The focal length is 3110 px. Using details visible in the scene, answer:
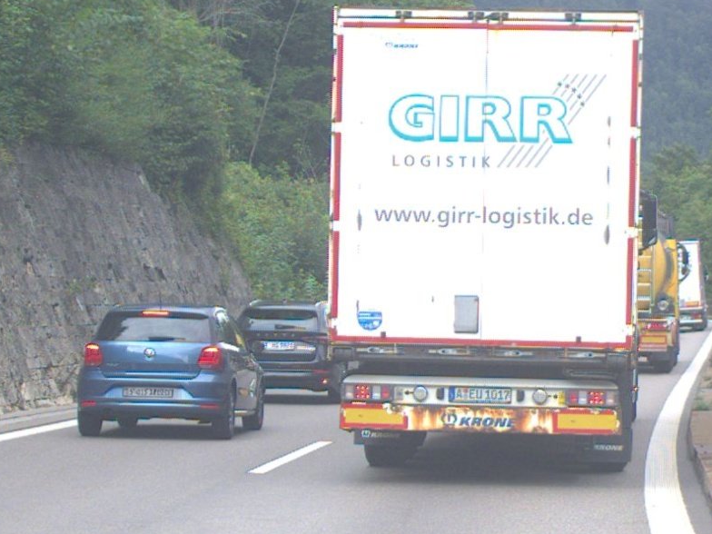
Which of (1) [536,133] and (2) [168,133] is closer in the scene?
(1) [536,133]

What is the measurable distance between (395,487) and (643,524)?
391 cm

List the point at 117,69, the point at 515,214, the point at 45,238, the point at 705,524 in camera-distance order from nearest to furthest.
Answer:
the point at 705,524, the point at 515,214, the point at 45,238, the point at 117,69

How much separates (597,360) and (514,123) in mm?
1995

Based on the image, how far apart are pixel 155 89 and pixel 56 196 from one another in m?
6.54

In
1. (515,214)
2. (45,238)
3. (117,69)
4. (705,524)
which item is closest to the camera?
(705,524)

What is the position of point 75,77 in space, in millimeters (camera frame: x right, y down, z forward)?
(-4155, -2789, 46262)

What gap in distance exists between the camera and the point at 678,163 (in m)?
24.9

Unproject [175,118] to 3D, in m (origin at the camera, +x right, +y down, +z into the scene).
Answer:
(-3.02, -2.46, 52.08)

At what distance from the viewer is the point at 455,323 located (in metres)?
25.0

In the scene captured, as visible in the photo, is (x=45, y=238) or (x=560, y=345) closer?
(x=560, y=345)

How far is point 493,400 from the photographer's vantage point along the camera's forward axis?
25305 mm

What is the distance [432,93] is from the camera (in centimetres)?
2498

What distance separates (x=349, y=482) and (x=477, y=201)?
3.03 meters

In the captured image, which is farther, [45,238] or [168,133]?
[168,133]

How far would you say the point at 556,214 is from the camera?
2490 cm

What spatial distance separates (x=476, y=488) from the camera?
25756mm

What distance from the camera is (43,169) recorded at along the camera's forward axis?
149 feet

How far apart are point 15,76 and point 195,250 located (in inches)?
458

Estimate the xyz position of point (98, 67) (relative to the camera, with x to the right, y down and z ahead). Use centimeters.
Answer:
(-382, -293, 4623)

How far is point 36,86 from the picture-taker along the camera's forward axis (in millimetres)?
45304

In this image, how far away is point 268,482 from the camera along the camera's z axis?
2625cm

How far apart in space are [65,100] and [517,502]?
73.5 feet
